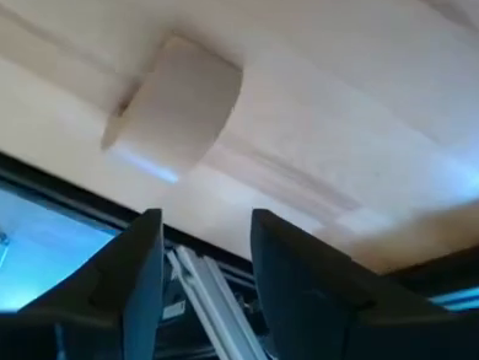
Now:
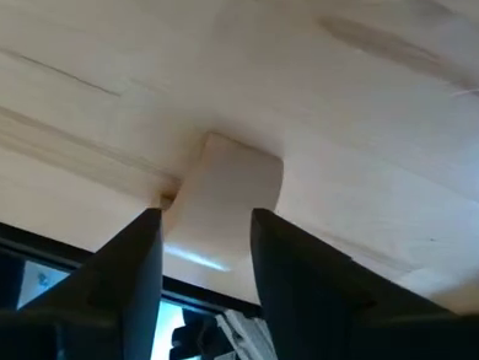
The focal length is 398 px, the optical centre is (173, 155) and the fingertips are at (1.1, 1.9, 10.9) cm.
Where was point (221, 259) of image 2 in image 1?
[169, 168]
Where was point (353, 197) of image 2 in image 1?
[307, 120]
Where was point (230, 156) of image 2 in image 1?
[190, 62]
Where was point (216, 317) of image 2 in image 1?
[168, 254]
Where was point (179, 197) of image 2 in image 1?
[134, 104]
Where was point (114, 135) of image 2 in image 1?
[75, 29]
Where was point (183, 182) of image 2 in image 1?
[140, 88]
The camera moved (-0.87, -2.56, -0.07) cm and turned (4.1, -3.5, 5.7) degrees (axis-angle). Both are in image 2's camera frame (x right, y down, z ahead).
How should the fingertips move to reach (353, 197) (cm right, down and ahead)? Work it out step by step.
Match in image 1: (307, 120)
Lens distortion: small
With the camera's turn undone = (307, 120) rotated by (-4.1, 3.5, -5.7) degrees = (331, 133)
Shift in y = 133 − 197 = -64 px
Pixels from centre = 133 − 155 = -22 px
Depth = (focal length × move down − pixels from centre × move ahead) ÷ shift = (398 × (-2.56) − (-22) × (-0.07)) ÷ (-64) = (-1018.88 − 1.54) ÷ (-64) = -1020.42 ÷ (-64) = 15.9 cm
Right of the camera = (x − centre x) × depth ÷ focal length = (353 − 173) × 15.9 ÷ 398 = 7.2 cm
Down from the camera = (y − centre y) × depth ÷ focal length = (197 − 155) × 15.9 ÷ 398 = 1.7 cm
From the fingertips = (right, down, depth) − fingertips = (7.2, 1.7, 15.9) − (1.1, 1.9, 10.9) = (6.1, -0.2, 5.0) cm
Would the fingertips close on that exact spot? no
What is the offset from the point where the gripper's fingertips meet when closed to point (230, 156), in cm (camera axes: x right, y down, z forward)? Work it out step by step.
Match in image 1: (190, 62)
Lens distortion: small
With the camera's turn undone = (190, 62) rotated by (-4.1, 3.5, -5.7) degrees = (206, 89)
Shift in y = 89 − 156 = -67 px
Pixels from centre = 89 − 155 = -66 px
Depth = (focal length × move down − pixels from centre × move ahead) ÷ shift = (398 × (-2.56) − (-66) × (-0.07)) ÷ (-67) = (-1018.88 − 4.62) ÷ (-67) = -1023.5 ÷ (-67) = 15.3 cm
Right of the camera = (x − centre x) × depth ÷ focal length = (230 − 173) × 15.3 ÷ 398 = 2.2 cm
Down from the camera = (y − centre y) × depth ÷ focal length = (156 − 155) × 15.3 ÷ 398 = 0.0 cm
From the fingertips = (right, down, depth) − fingertips = (2.2, 0.0, 15.3) − (1.1, 1.9, 10.9) = (1.1, -1.9, 4.4) cm
Would the fingertips close on that exact spot? no
